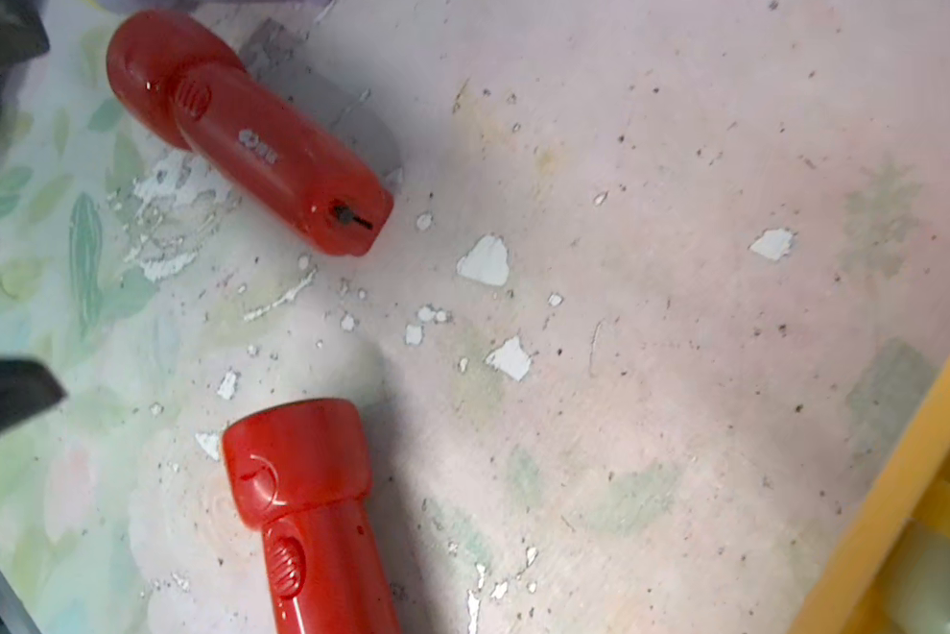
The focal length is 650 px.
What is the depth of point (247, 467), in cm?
21.1
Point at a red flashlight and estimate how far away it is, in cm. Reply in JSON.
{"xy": [184, 85], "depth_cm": 24.2}
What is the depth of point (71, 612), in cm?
29.4
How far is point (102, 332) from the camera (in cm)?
30.4
